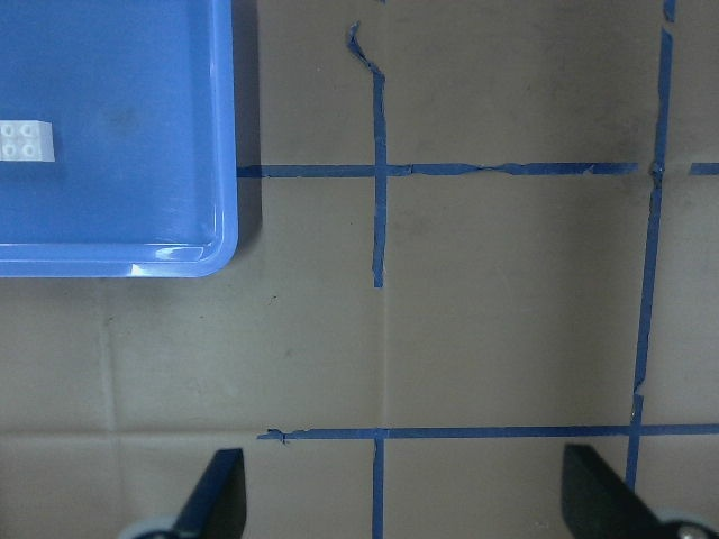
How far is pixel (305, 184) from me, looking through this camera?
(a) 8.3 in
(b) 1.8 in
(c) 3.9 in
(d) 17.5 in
d

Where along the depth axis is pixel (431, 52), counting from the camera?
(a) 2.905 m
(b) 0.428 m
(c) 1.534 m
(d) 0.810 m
b

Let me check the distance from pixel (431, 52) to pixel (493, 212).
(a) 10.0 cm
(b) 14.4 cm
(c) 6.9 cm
b

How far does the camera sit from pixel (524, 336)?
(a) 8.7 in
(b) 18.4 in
b

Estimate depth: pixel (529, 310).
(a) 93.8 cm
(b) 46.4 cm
b

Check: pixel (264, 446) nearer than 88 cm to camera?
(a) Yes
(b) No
a

